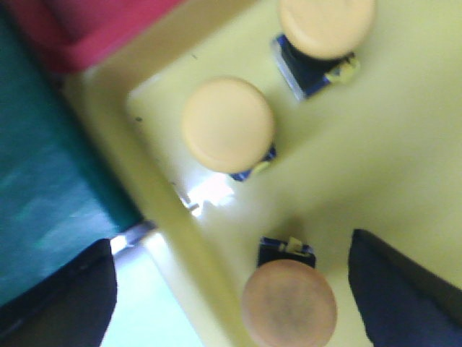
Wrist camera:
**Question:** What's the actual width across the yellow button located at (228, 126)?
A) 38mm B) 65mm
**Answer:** A

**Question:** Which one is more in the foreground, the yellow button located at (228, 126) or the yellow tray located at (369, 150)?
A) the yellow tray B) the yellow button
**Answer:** B

